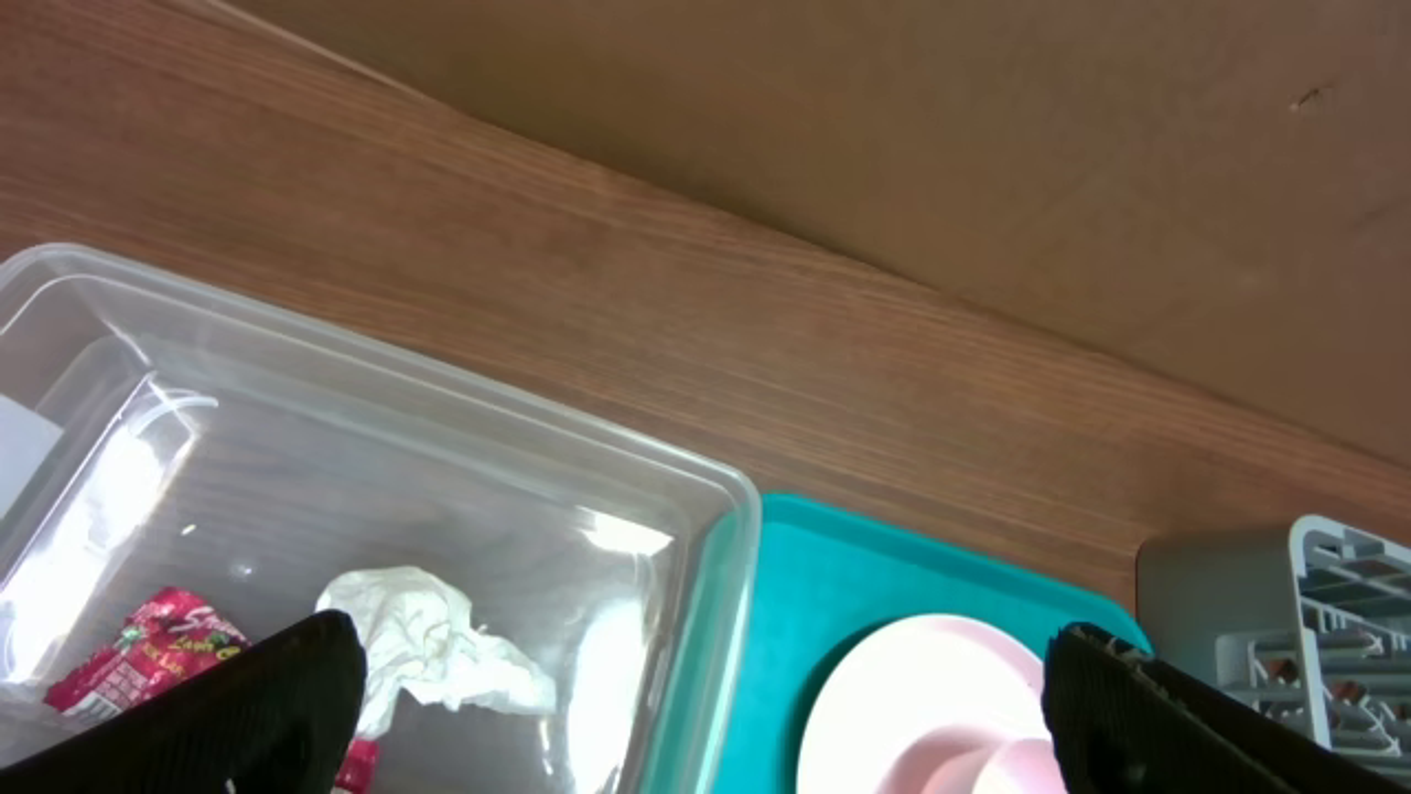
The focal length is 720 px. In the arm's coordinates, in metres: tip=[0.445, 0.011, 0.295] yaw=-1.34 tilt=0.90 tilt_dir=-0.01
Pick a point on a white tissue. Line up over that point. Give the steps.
White tissue: pixel (433, 658)
Going straight down, the gripper lands at: (536, 691)
Offset right in the image ~ -0.047 m
Offset up in the image ~ 0.012 m
Image right, in the arm's axes = (cos(yaw), sin(yaw)) = (cos(-1.34), sin(-1.34)) = (0.229, -0.973)
Image up, in the arm's axes = (-sin(yaw), cos(yaw)) = (0.973, 0.229)
Move = offset right * image right + offset up * image up = -0.047 * (0.229, -0.973) + 0.012 * (0.973, 0.229) = (0.001, 0.048) m
New position = tip + move = (0.445, 0.011) + (0.001, 0.048) = (0.446, 0.059) m
Distance to move = sqrt(0.001**2 + 0.048**2) = 0.048 m
Lined up to begin with (within 0.02 m)? 0.048 >= 0.02, so no
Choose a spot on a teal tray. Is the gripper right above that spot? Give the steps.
Teal tray: pixel (854, 574)
Going straight down, the gripper lands at: (536, 691)
Offset right in the image ~ 0.183 m
Offset up in the image ~ 0.069 m
Image right, in the arm's axes = (cos(yaw), sin(yaw)) = (cos(-1.34), sin(-1.34)) = (0.229, -0.973)
Image up, in the arm's axes = (-sin(yaw), cos(yaw)) = (0.973, 0.229)
Move = offset right * image right + offset up * image up = 0.183 * (0.229, -0.973) + 0.069 * (0.973, 0.229) = (0.109, -0.162) m
New position = tip + move = (0.445, 0.011) + (0.109, -0.162) = (0.554, -0.151) m
Distance to move = sqrt(0.109**2 + (-0.162)**2) = 0.195 m
Lined up (within 0.02 m)? 0.195 >= 0.02, so no
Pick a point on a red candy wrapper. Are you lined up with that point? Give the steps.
Red candy wrapper: pixel (179, 638)
Going straight down, the gripper lands at: (536, 691)
Offset right in the image ~ -0.153 m
Offset up in the image ~ 0.018 m
Image right, in the arm's axes = (cos(yaw), sin(yaw)) = (cos(-1.34), sin(-1.34)) = (0.229, -0.973)
Image up, in the arm's axes = (-sin(yaw), cos(yaw)) = (0.973, 0.229)
Move = offset right * image right + offset up * image up = -0.153 * (0.229, -0.973) + 0.018 * (0.973, 0.229) = (-0.018, 0.153) m
New position = tip + move = (0.445, 0.011) + (-0.018, 0.153) = (0.427, 0.164) m
Distance to move = sqrt((-0.018)**2 + 0.153**2) = 0.154 m
Lined up (within 0.02 m)? 0.154 >= 0.02, so no
